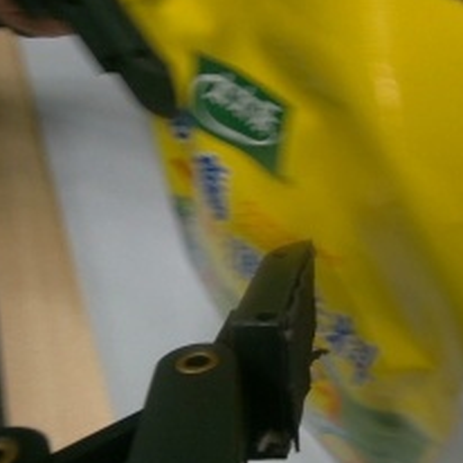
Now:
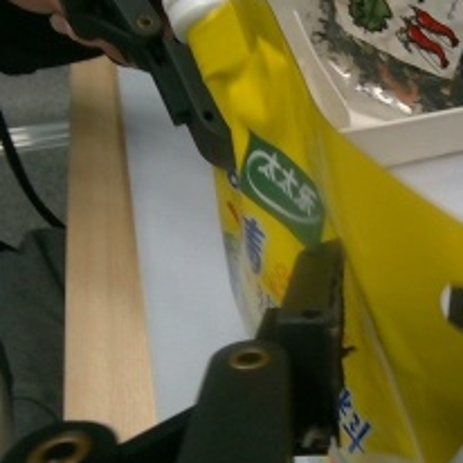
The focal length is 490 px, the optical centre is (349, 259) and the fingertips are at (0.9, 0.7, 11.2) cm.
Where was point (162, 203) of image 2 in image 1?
[94, 189]
